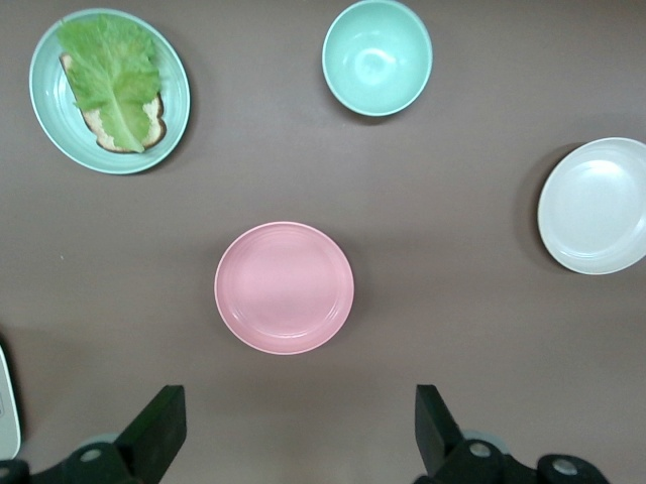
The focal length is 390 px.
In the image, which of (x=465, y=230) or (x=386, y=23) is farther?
(x=465, y=230)

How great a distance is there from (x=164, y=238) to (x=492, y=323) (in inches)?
20.00

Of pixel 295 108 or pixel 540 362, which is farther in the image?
pixel 540 362

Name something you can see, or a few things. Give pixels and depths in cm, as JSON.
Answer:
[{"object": "beige plate", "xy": [596, 206], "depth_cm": 56.3}, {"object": "pink plate", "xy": [284, 287], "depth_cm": 57.8}]

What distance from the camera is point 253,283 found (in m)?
0.574

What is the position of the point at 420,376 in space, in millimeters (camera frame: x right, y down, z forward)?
(149, 206, 616)

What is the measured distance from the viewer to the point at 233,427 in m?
0.622

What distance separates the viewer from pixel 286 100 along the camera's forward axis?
0.528 metres

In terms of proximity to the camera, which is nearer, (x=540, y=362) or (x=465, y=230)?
(x=465, y=230)

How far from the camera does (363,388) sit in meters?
0.617

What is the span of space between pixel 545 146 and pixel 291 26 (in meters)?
0.389

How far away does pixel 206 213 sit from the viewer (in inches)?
21.83

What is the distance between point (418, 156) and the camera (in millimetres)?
549

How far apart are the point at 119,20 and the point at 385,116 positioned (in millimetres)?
356

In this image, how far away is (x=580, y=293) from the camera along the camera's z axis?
23.56 inches

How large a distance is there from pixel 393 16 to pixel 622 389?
67.4 centimetres

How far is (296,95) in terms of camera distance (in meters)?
0.527

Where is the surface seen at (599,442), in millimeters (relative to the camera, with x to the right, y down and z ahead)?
(459, 330, 653)
